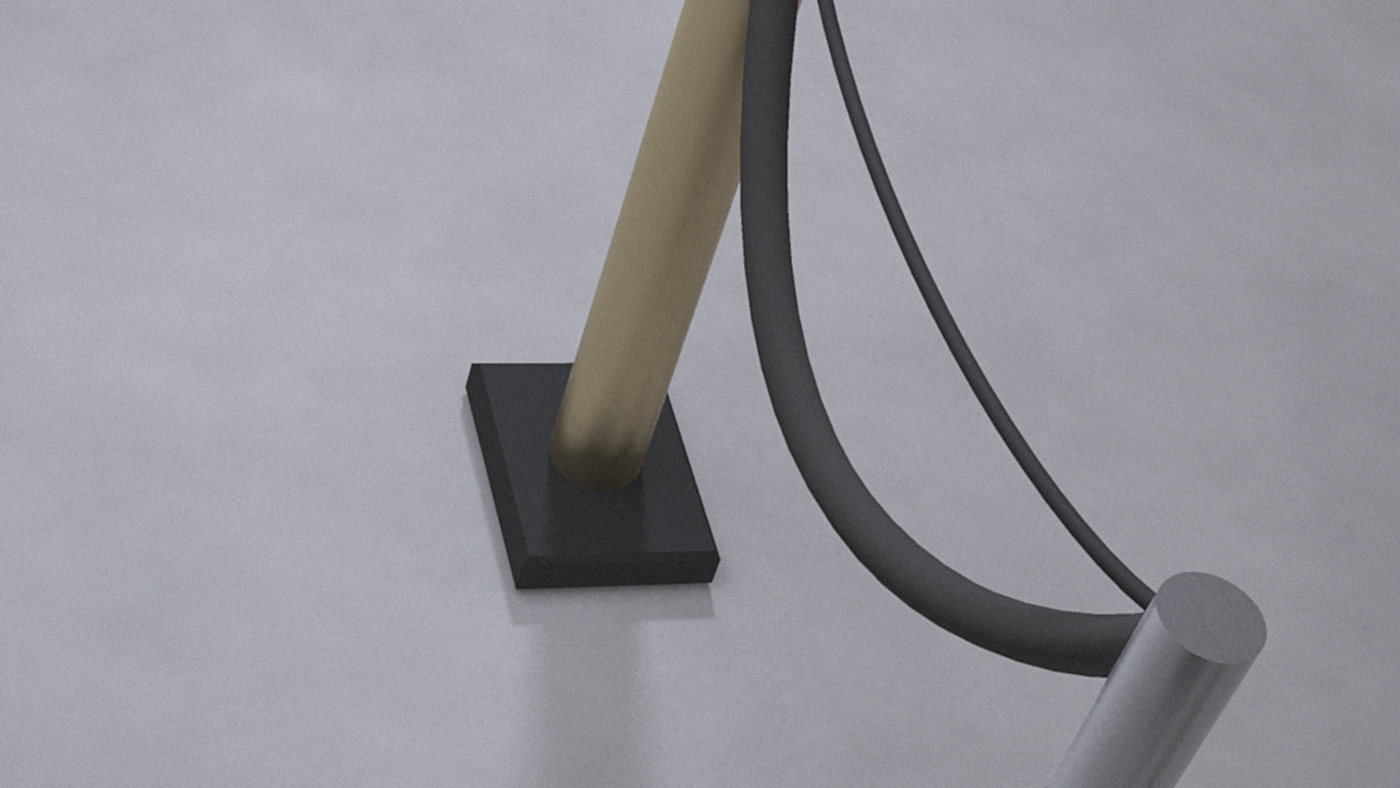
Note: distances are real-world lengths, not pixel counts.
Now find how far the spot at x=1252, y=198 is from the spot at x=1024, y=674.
11.1 inches.
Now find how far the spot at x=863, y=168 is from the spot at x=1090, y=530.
18.3 inches.
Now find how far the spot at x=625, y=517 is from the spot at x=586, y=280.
4.7 inches.
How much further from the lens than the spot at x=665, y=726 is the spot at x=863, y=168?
8.0 inches.
